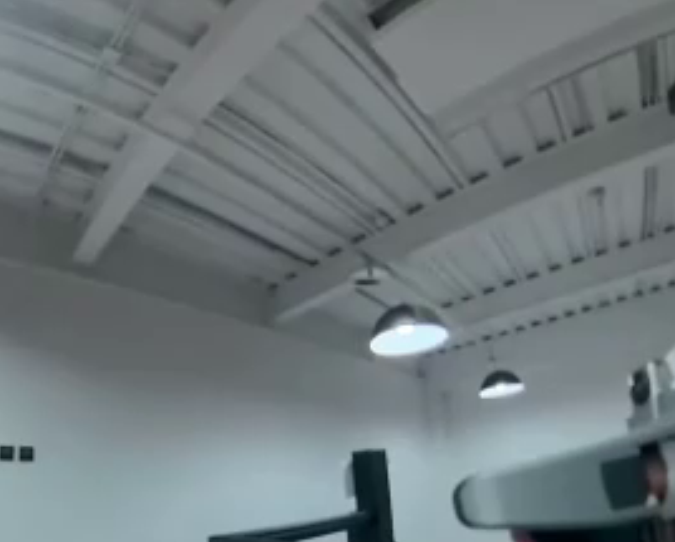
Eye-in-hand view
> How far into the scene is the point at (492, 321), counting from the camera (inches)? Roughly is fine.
169 in
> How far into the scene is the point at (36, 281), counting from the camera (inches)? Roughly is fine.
76 in
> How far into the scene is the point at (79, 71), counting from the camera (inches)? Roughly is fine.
59 in
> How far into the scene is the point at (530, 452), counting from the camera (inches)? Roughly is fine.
190 in
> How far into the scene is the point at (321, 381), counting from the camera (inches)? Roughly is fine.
153 in
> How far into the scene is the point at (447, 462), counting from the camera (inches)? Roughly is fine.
212 in
